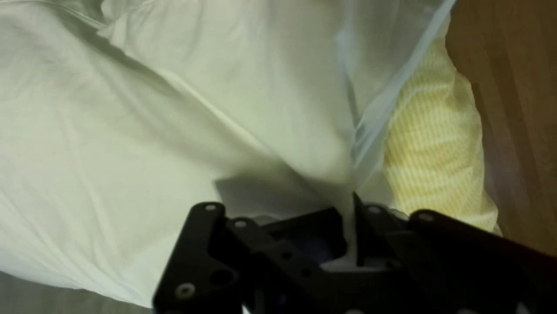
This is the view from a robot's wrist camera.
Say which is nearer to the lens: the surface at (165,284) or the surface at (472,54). The surface at (165,284)
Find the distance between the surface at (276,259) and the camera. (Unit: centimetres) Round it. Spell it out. Nine centimetres
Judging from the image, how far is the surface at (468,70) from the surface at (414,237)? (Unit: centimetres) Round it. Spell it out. One hundred twenty-five centimetres
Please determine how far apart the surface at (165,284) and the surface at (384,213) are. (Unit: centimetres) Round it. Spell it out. Eight centimetres
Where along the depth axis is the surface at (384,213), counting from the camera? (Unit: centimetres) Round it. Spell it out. Thirteen centimetres
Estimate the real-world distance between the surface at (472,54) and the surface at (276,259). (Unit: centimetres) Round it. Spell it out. One hundred twenty-nine centimetres
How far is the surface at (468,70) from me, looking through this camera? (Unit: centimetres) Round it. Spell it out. One hundred thirteen centimetres
